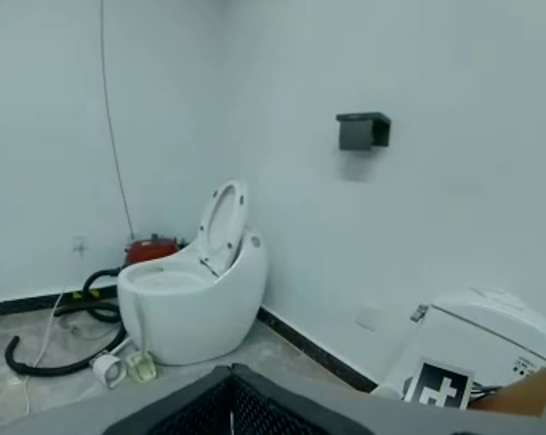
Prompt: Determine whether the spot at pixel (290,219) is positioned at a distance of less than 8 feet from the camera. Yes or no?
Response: Yes.

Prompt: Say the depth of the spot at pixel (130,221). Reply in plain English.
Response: That's 4.3 feet.

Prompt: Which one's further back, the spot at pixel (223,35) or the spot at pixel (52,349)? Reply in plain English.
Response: I'd go with the spot at pixel (223,35).

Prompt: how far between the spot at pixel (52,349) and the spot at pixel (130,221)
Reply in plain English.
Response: About 2.8 feet.

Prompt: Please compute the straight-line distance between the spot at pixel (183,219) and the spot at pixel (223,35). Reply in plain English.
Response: ~4.4 feet

